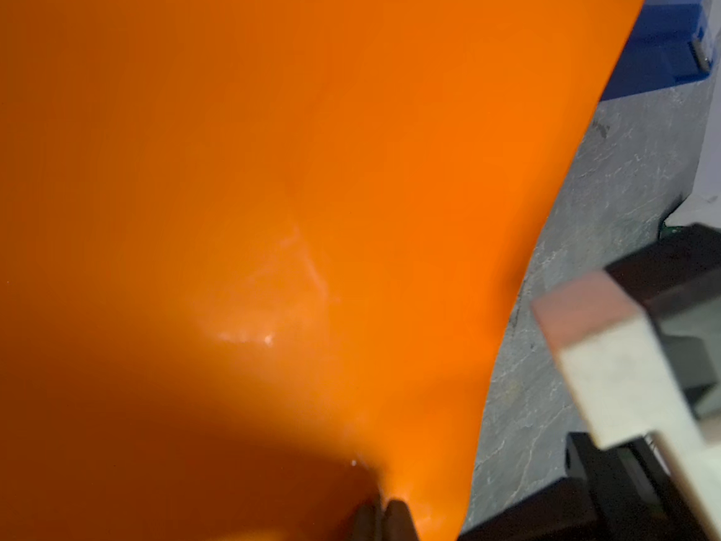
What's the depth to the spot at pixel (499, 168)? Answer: The camera is separated from the spot at pixel (499, 168) by 8.2 cm.
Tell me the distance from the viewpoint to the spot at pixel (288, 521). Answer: From where the picture was taken, the spot at pixel (288, 521) is about 8.1 cm away.
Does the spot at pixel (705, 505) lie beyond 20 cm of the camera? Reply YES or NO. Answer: NO
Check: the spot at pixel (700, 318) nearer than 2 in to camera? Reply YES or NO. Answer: NO
